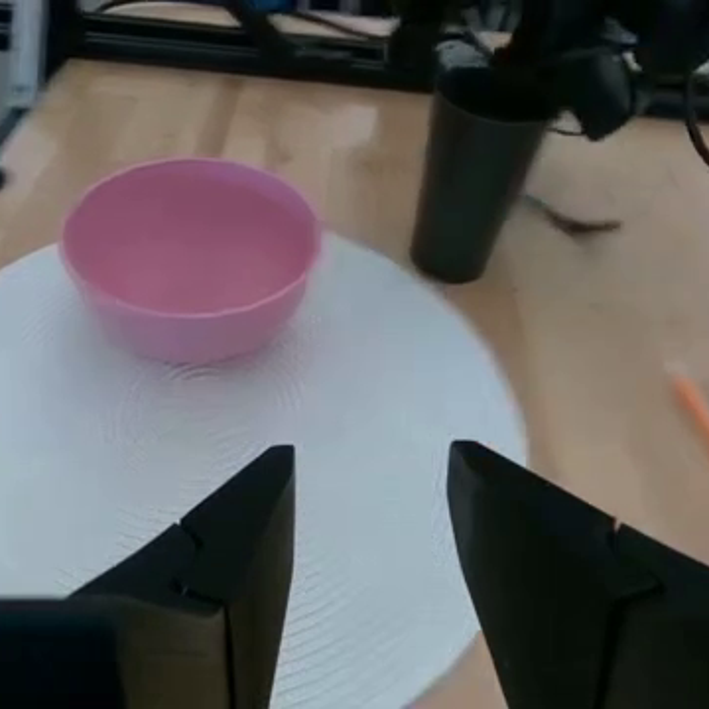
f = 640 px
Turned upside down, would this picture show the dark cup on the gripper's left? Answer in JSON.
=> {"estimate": "yes"}
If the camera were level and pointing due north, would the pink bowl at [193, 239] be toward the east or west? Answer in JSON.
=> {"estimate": "west"}
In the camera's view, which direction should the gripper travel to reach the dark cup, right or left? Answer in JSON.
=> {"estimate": "right"}
